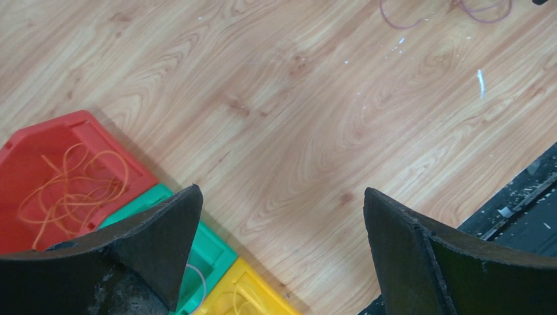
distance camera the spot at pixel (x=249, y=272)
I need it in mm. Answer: 311 mm
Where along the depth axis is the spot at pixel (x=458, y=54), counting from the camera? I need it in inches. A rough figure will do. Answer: 13 in
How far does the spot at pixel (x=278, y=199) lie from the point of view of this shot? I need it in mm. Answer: 343 mm
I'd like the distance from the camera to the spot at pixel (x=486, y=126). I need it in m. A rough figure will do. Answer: 0.33 m
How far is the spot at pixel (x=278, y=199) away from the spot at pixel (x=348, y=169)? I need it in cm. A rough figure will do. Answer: 9 cm
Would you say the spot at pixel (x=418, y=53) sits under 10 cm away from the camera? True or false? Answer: False
